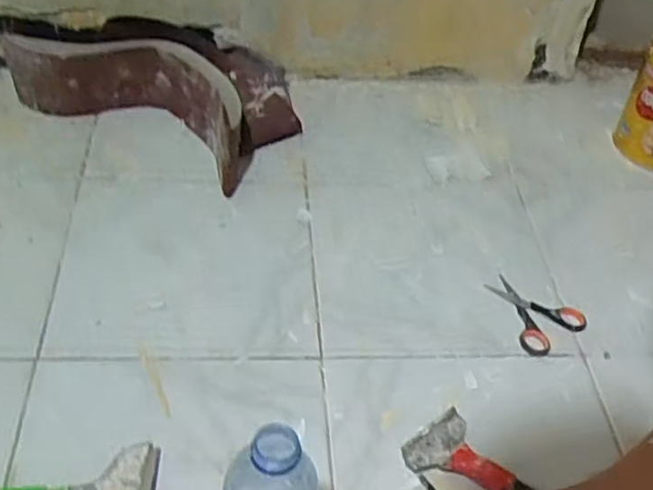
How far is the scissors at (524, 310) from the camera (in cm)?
84.9
